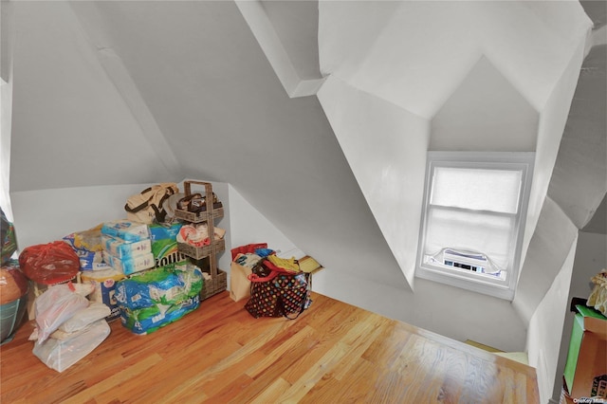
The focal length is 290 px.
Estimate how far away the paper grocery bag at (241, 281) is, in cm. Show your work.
Edge pixels: (238, 263), (236, 302)
Physical size ~ 32.5 cm
Size in the image = sqrt((238 - 236)**2 + (302 - 263)**2) = 39 px
Depth = focal length * physical size / size in the image = 290 * 32.5 / 39 = 241.7 cm
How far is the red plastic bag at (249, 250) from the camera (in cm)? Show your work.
Edge pixels: (231, 257), (266, 243)
Physical size ~ 35.0 cm
Size in the image = sqrt((266 - 231)**2 + (257 - 243)**2) = 38 px
Depth = focal length * physical size / size in the image = 290 * 35.0 / 38 = 267.1 cm
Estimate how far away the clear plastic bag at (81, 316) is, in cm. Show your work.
Edge pixels: (58, 329), (108, 306)
Physical size ~ 34.2 cm
Size in the image = sqrt((108 - 58)**2 + (329 - 306)**2) = 55 px
Depth = focal length * physical size / size in the image = 290 * 34.2 / 55 = 180.3 cm
